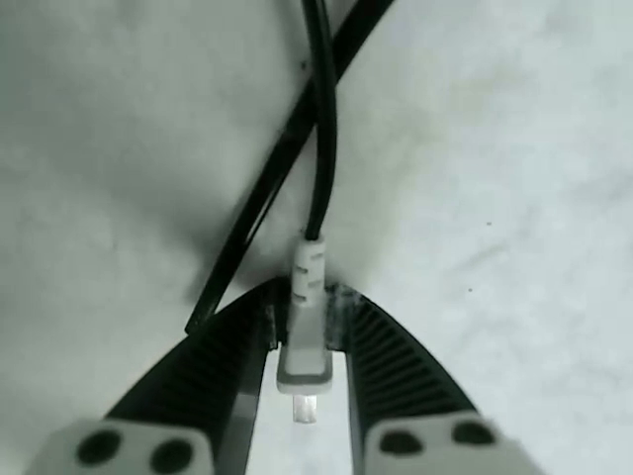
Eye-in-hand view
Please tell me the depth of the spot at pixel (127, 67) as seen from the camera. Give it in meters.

About 0.099m.

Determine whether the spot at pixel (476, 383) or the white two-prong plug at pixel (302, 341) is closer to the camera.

The white two-prong plug at pixel (302, 341).

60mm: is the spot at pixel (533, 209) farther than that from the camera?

Yes.

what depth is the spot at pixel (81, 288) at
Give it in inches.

About 5.4in.

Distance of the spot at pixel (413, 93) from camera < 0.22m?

Yes.

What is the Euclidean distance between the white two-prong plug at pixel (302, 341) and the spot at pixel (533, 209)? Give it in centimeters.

About 6.9cm.

